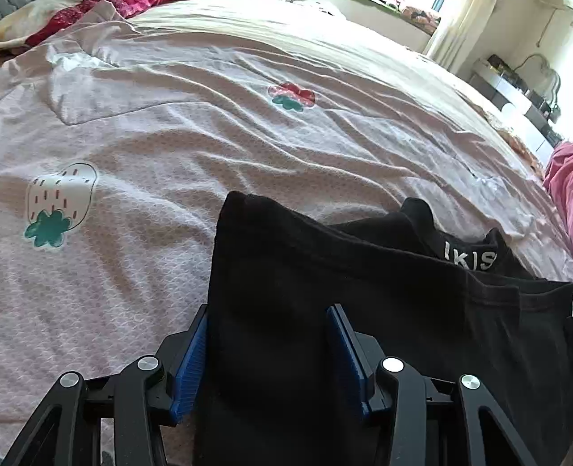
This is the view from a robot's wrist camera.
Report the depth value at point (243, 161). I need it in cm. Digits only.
19.3
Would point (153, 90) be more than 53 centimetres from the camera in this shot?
no
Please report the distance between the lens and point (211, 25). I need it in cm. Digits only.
44.3
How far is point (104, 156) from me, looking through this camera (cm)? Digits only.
16.5
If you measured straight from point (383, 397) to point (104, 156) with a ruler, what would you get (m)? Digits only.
0.216
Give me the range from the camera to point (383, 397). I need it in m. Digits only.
0.064
